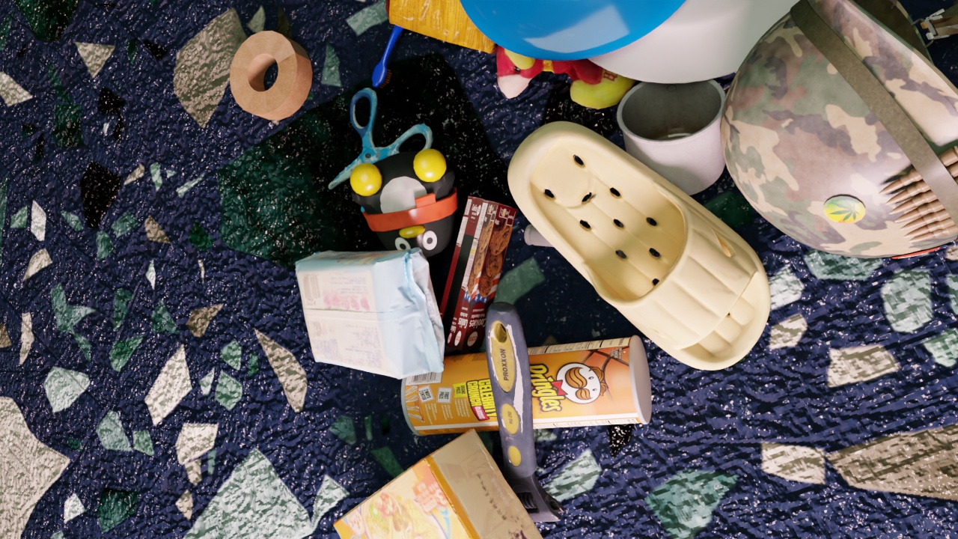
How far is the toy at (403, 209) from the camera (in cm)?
66.7
